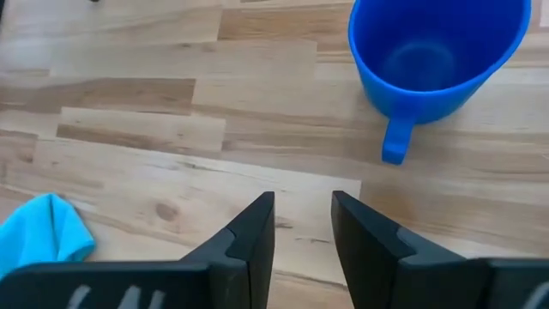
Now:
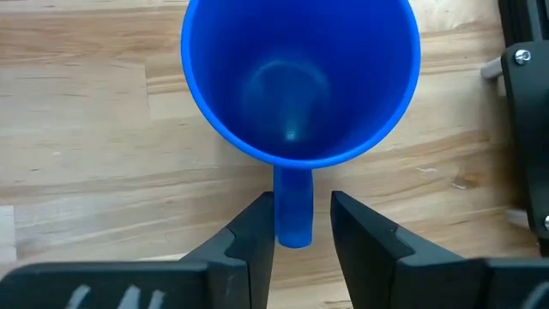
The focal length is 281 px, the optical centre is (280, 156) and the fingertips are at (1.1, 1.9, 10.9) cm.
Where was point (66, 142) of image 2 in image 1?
[258, 87]
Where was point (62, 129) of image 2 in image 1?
[258, 78]
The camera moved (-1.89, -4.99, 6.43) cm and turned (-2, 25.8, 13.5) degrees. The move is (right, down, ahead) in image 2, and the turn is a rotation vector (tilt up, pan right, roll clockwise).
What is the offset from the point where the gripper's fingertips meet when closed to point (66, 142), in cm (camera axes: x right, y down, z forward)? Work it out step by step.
Match in image 1: (258, 87)
Lens distortion: small
With the camera's turn undone = (258, 87) rotated by (2, -25.8, -13.5) degrees = (95, 89)
Shift in y = 89 - 142 = -53 px
Pixels from centre = 89 - 156 = -67 px
Depth = (focal length × move down - pixels from centre × move ahead) / shift = (281 × (-4.99) - (-67) × 6.43) / (-53) = (-1402.19 - (-430.81)) / (-53) = -971.38 / (-53) = 18.3 cm
Right of the camera ≈ -14.1 cm
Down from the camera ≈ -0.9 cm
From the fingertips = (right, down, depth) - fingertips = (-14.1, -0.9, 18.3) - (1.1, 1.9, 10.9) = (-15.2, -2.8, 7.4) cm
Is that point where the fingertips would close? no
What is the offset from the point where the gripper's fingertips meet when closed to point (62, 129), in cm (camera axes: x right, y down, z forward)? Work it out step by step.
Match in image 1: (258, 78)
Lens distortion: small
With the camera's turn undone = (258, 78) rotated by (2, -25.8, -13.5) degrees = (92, 78)
Shift in y = 78 - 129 = -51 px
Pixels from centre = 78 - 156 = -78 px
Depth = (focal length × move down - pixels from centre × move ahead) / shift = (281 × (-4.99) - (-78) × 6.43) / (-51) = (-1402.19 - (-501.54)) / (-51) = -900.65 / (-51) = 17.7 cm
Right of the camera ≈ -14.0 cm
Down from the camera ≈ -1.7 cm
From the fingertips = (right, down, depth) - fingertips = (-14.0, -1.7, 17.7) - (1.1, 1.9, 10.9) = (-15.1, -3.6, 6.8) cm
Is that point where the fingertips would close? no
